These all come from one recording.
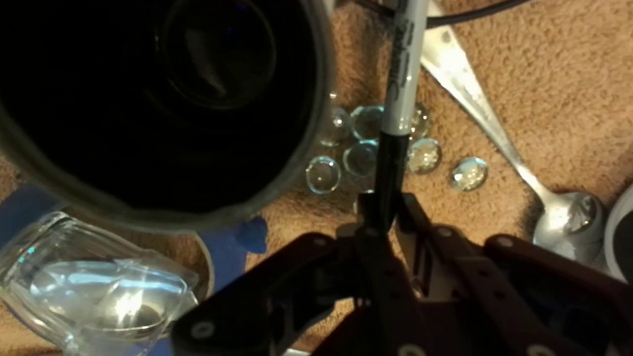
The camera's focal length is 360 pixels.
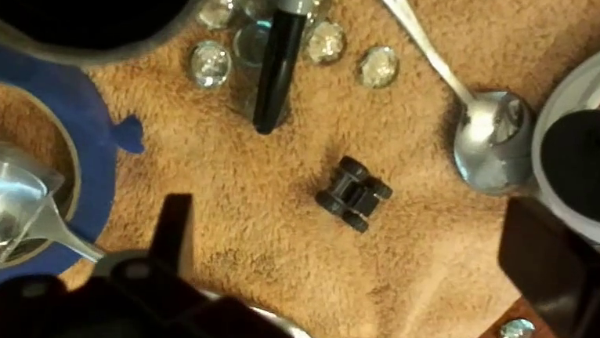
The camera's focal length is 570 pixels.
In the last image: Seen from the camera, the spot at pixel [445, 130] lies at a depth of 27 cm.
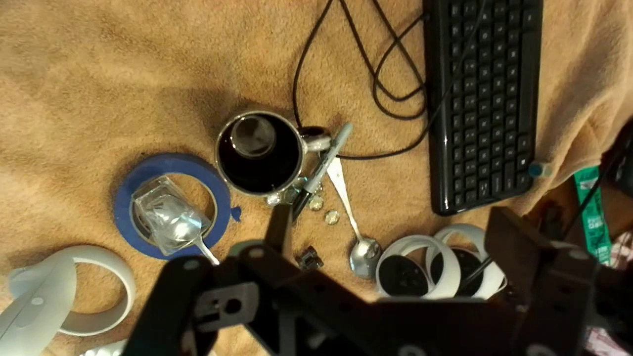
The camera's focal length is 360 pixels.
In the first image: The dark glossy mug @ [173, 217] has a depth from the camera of 9 cm.
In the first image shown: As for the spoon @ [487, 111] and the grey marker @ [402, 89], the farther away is the spoon.
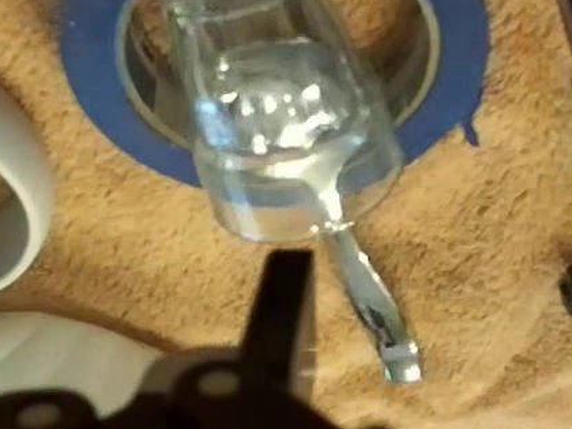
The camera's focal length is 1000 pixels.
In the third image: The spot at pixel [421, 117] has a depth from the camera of 41 cm.
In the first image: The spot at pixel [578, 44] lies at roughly 16 cm from the camera.
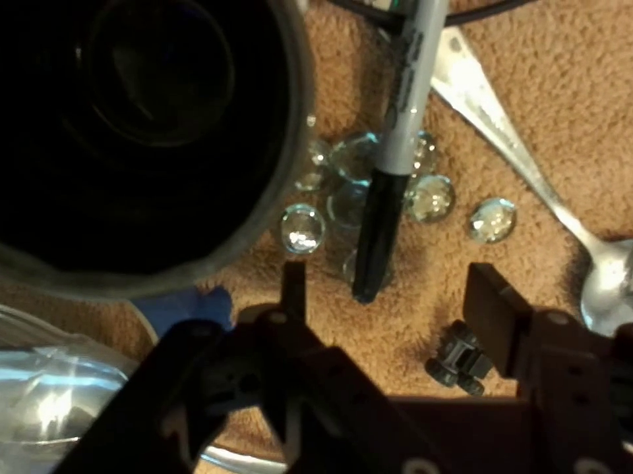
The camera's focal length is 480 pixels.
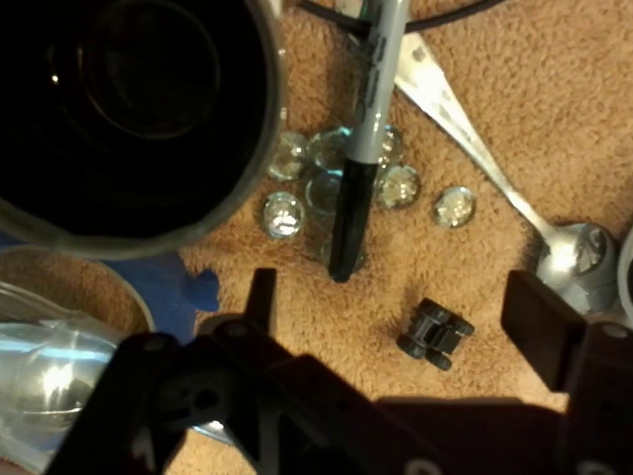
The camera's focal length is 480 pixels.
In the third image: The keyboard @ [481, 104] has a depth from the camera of 41 cm.
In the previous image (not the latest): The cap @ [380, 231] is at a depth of 17 cm.
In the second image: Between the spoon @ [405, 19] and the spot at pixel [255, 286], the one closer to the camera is the spoon @ [405, 19].
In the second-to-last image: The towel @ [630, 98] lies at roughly 17 cm from the camera.
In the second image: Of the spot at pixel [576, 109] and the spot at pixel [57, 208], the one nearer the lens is the spot at pixel [57, 208].
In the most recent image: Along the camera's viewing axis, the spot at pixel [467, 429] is 9 cm out.
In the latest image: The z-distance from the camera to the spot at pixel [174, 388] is 11 cm.
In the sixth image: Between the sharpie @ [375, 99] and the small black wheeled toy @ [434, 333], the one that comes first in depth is the sharpie.
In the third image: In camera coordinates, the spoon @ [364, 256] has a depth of 44 cm.
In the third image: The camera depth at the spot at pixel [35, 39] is 31 cm.
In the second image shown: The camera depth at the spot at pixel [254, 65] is 24 cm.
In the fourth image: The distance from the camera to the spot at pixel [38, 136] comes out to 30 cm.
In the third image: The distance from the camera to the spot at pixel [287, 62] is 36 cm.
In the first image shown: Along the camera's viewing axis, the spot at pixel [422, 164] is 17 cm out.
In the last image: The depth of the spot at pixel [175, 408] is 11 cm.
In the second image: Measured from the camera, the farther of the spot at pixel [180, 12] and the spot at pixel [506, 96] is the spot at pixel [506, 96].
